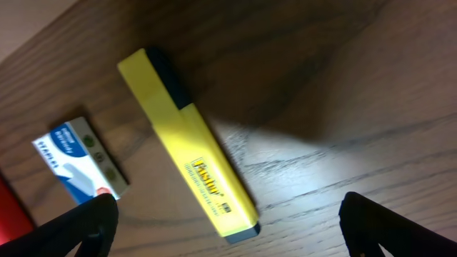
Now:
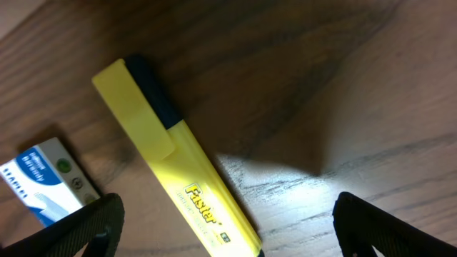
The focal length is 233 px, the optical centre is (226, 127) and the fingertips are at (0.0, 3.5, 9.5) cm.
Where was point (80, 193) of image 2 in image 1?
[101, 165]
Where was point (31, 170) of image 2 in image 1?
[61, 143]
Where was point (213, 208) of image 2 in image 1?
[217, 181]
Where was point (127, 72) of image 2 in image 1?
[147, 60]
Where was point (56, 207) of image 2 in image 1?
[81, 176]
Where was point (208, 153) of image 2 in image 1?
[215, 134]
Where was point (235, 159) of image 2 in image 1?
[238, 139]
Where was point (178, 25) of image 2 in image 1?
[191, 21]
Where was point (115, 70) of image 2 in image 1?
[137, 58]
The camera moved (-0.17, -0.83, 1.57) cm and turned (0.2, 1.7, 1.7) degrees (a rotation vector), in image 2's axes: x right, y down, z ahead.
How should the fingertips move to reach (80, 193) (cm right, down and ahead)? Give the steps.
Same point in image 1: (101, 165)
Lens distortion: small
With the camera's turn undone = (101, 165) rotated by (-0.2, -1.7, -1.7) degrees = (93, 170)
Parallax in y = 170 − 193 = -23 px
Pixels from centre = 170 − 127 = 43 px
Depth = (focal length × move down − pixels from centre × move ahead) ÷ parallax = (233 × (-0.83) − 43 × 1.57) ÷ (-23) = (-193.39 − 67.51) ÷ (-23) = -260.9 ÷ (-23) = 11.3 cm
Right of the camera = (x − centre x) × depth ÷ focal length = (80 − 226) × 11.3 ÷ 233 = -7.1 cm
Down from the camera = (y − centre y) × depth ÷ focal length = (193 − 127) × 11.3 ÷ 233 = 3.2 cm
From the fingertips = (right, down, depth) − fingertips = (-7.1, 3.2, 11.3) − (0.0, 3.5, 9.5) = (-7.1, -0.3, 1.8) cm
Between the fingers? no
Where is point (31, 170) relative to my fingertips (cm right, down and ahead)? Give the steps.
Same point in image 1: (61, 143)
Lens distortion: small
With the camera's turn undone = (61, 143) rotated by (-0.2, -1.7, -1.7) degrees = (51, 149)
Parallax in y = 149 − 170 = -21 px
Pixels from centre = 149 − 127 = 22 px
Depth = (focal length × move down − pixels from centre × move ahead) ÷ parallax = (233 × (-0.83) − 22 × 1.57) ÷ (-21) = (-193.39 − 34.54) ÷ (-21) = -227.93 ÷ (-21) = 10.9 cm
Right of the camera ≈ -9.3 cm
Down from the camera ≈ 2.0 cm
From the fingertips = (right, down, depth) − fingertips = (-9.3, 2.0, 10.9) − (0.0, 3.5, 9.5) = (-9.3, -1.5, 1.4) cm
Between the fingers? no
